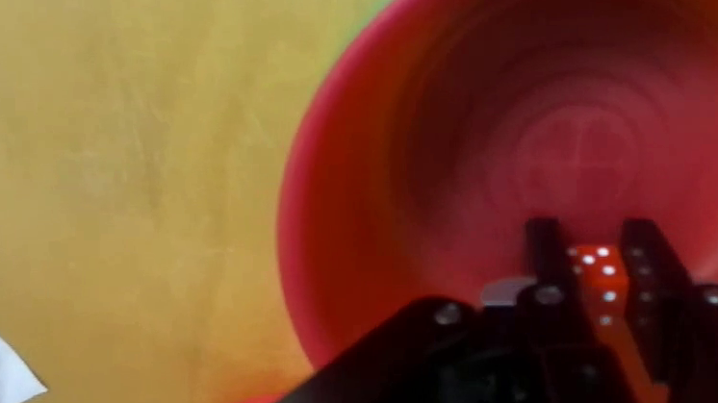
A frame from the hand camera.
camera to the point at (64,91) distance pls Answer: Roughly 6.8 in
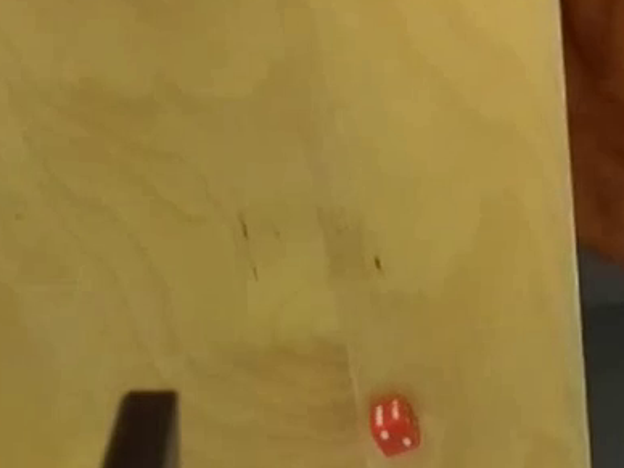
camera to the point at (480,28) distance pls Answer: Roughly 15.6 in
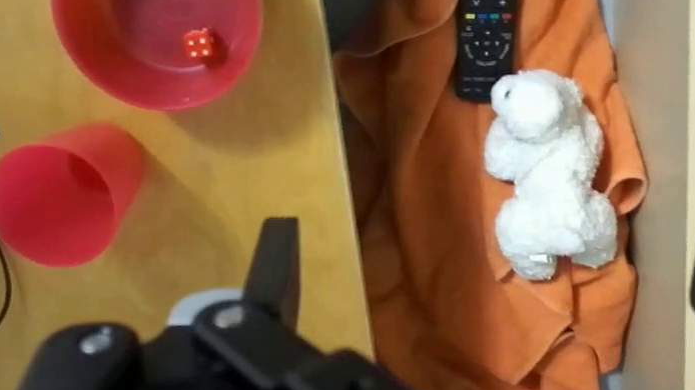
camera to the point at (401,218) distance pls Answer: Roughly 28.5 in
